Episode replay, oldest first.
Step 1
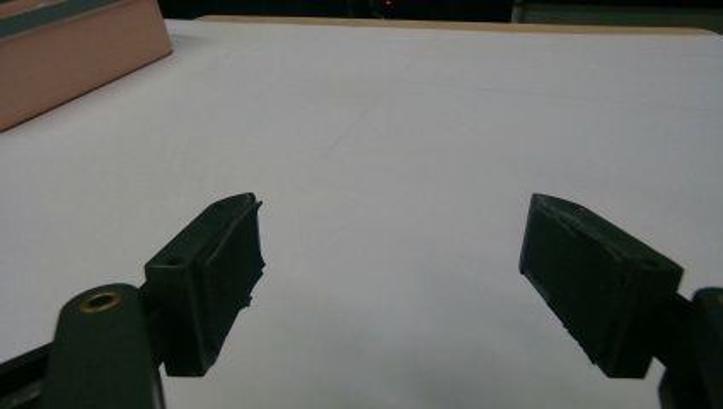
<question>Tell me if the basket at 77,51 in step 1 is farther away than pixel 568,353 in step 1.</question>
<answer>yes</answer>
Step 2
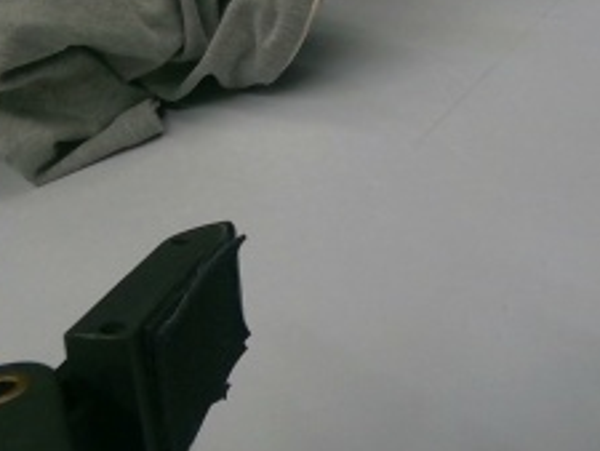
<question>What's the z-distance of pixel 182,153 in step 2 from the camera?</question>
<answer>11.2 inches</answer>
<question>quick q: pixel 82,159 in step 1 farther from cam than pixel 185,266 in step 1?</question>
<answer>yes</answer>
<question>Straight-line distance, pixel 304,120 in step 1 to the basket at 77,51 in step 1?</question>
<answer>10.8 inches</answer>
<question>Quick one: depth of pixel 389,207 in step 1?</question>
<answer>8.5 inches</answer>
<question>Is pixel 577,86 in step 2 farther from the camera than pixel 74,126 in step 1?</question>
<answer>no</answer>
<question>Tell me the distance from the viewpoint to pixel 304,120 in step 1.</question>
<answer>12.1 inches</answer>
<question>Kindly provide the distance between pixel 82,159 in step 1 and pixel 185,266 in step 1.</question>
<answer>12.1 inches</answer>
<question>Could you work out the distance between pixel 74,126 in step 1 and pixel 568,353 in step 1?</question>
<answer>16.8 inches</answer>
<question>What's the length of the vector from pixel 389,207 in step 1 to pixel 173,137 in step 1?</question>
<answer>8.1 inches</answer>
